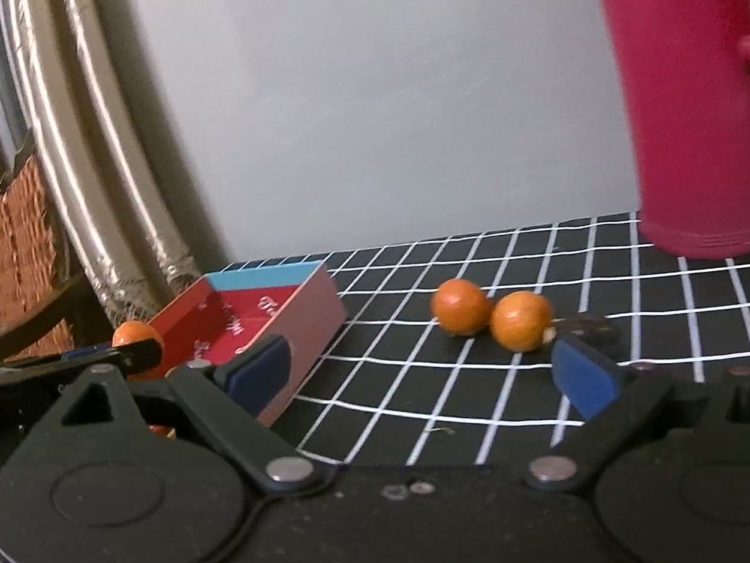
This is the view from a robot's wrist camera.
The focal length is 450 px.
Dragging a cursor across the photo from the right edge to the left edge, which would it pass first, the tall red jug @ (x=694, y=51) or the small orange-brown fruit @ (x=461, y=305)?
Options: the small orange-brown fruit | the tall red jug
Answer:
the tall red jug
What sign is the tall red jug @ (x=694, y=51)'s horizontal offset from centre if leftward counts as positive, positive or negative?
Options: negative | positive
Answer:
negative
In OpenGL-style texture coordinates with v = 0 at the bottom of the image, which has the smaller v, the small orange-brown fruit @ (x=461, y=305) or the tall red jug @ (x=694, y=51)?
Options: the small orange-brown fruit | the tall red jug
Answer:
the small orange-brown fruit
